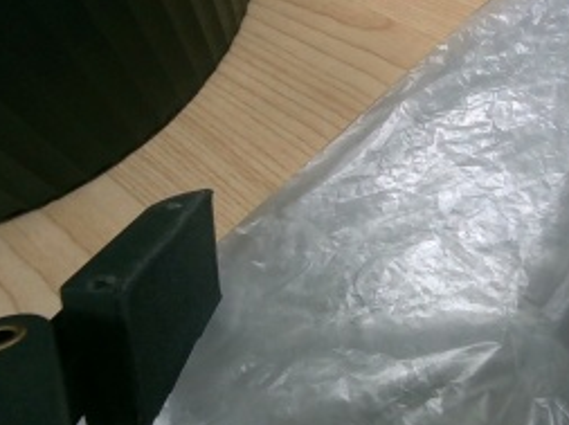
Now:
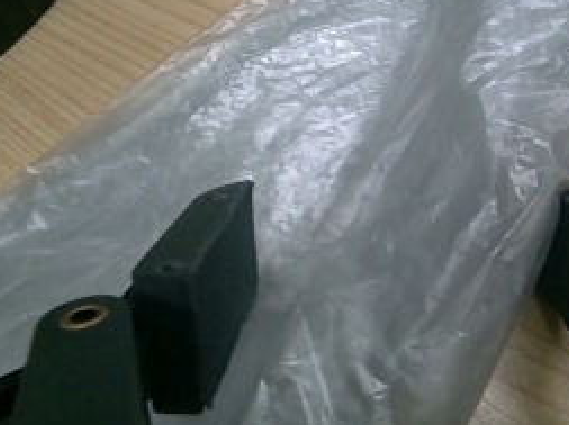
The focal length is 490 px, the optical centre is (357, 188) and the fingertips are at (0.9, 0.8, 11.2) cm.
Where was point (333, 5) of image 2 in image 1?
[509, 64]
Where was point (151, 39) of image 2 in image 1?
[326, 87]
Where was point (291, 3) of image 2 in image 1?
[466, 61]
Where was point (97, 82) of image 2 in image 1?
[281, 132]
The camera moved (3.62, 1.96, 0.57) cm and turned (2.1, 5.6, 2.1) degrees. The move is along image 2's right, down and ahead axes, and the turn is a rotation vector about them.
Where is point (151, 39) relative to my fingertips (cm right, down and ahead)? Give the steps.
Same point in image 1: (326, 87)
Lens distortion: small
With the camera's turn undone = (326, 87) rotated by (-2.1, -5.6, -2.1) degrees = (274, 107)
Parallax in x = 274 − 151 = 123 px
Pixels from centre = 274 − 357 = -83 px
Depth = (focal length × move right − pixels from centre × move ahead) ÷ parallax = (490 × 3.62 − (-83) × 0.57) ÷ 123 = (1773.8 − (-47.31)) ÷ 123 = 1821.11 ÷ 123 = 14.8 cm
Right of the camera = (x − centre x) × depth ÷ focal length = (151 − 357) × 14.8 ÷ 490 = -6.2 cm
Down from the camera = (y − centre y) × depth ÷ focal length = (39 − 188) × 14.8 ÷ 490 = -4.5 cm
Offset = (right, down, depth) − fingertips = (-6.2, -4.5, 14.8) − (0.9, 0.8, 11.2) = (-7.1, -5.3, 3.6) cm
Is that point where the fingertips would close? no
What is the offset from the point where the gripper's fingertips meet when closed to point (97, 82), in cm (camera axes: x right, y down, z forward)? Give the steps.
Same point in image 1: (281, 132)
Lens distortion: small
With the camera's turn undone = (281, 132) rotated by (-2.1, -5.6, -2.1) degrees = (230, 153)
Parallax in x = 230 − 97 = 133 px
Pixels from centre = 230 − 357 = -127 px
Depth = (focal length × move right − pixels from centre × move ahead) ÷ parallax = (490 × 3.62 − (-127) × 0.57) ÷ 133 = (1773.8 − (-72.39)) ÷ 133 = 1846.19 ÷ 133 = 13.9 cm
Right of the camera = (x − centre x) × depth ÷ focal length = (97 − 357) × 13.9 ÷ 490 = -7.4 cm
Down from the camera = (y − centre y) × depth ÷ focal length = (82 − 188) × 13.9 ÷ 490 = -3.0 cm
Offset = (right, down, depth) − fingertips = (-7.4, -3.0, 13.9) − (0.9, 0.8, 11.2) = (-8.3, -3.8, 2.7) cm
Is that point where the fingertips would close? no
